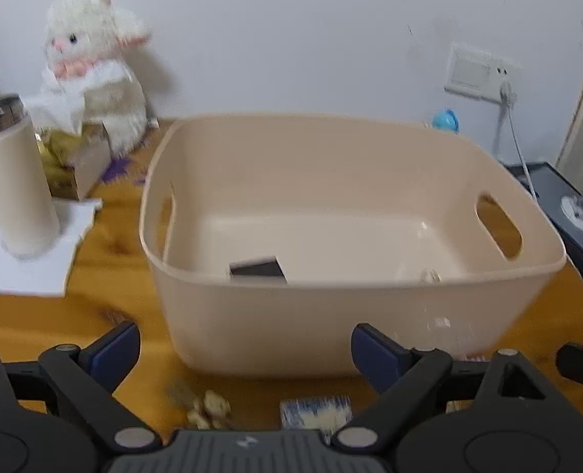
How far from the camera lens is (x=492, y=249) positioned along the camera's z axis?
32.4 centimetres

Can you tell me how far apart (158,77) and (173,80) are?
0.079 ft

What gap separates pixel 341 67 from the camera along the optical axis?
569 millimetres

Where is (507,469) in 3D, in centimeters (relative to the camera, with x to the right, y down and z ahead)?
(3.8, 3.8, 4.7)

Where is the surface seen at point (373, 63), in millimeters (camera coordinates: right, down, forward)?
(141, -283, 571)

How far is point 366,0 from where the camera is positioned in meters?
0.50

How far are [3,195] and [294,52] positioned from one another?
0.46 m

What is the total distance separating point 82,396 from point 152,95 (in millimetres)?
580

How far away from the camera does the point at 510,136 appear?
69.6cm

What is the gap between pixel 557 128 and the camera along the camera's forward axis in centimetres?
69.6

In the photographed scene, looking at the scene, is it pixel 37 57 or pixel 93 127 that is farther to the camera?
pixel 37 57

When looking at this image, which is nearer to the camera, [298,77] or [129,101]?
[129,101]

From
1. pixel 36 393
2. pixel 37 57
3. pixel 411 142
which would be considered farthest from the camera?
pixel 37 57

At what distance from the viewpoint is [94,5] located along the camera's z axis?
1.216ft

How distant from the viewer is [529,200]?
0.916 ft

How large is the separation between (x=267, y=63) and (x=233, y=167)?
0.929 feet

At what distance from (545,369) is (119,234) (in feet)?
1.47

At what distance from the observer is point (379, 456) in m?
0.06

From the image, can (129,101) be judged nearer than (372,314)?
No

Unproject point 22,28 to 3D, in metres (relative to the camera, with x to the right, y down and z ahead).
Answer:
(-0.415, -0.336, 0.419)

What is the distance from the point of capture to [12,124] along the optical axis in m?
0.25

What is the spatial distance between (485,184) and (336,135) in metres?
0.16

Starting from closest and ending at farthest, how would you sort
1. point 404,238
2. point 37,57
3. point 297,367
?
point 297,367
point 404,238
point 37,57
